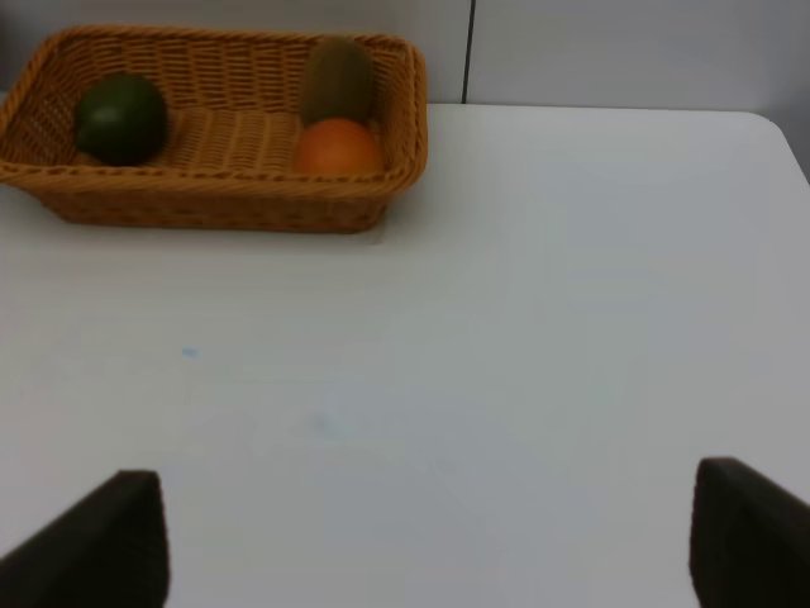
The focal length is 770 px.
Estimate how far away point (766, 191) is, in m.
0.63
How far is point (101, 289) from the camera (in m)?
0.52
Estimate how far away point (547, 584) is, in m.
0.39
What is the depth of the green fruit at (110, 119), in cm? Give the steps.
Real size ≈ 6.7 cm
Edge pixels: (74, 119), (167, 119)
Apparent size = 167 - 74 = 93 px
Distance from the camera = focal length × real size / apparent size = 770 × 6.7 / 93 = 55.5 cm
